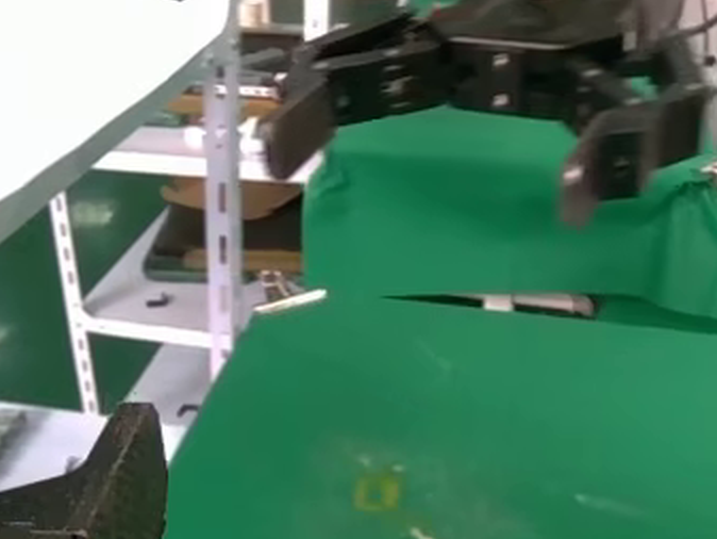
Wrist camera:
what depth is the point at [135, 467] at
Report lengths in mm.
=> 135 mm.
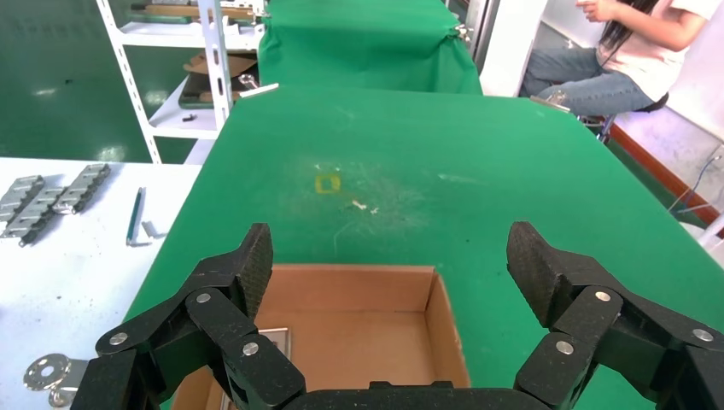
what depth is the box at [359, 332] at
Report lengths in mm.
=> 311 mm.
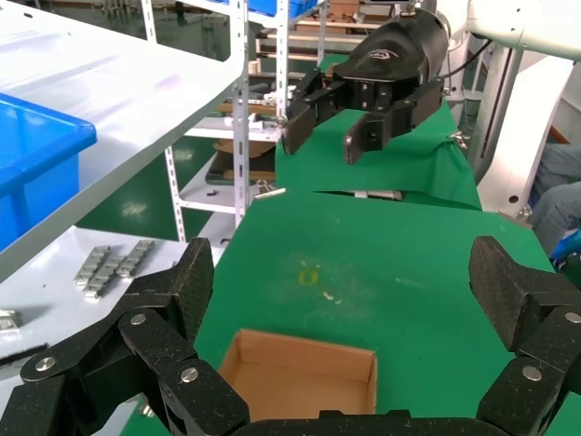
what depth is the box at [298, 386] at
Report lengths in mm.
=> 506 mm.
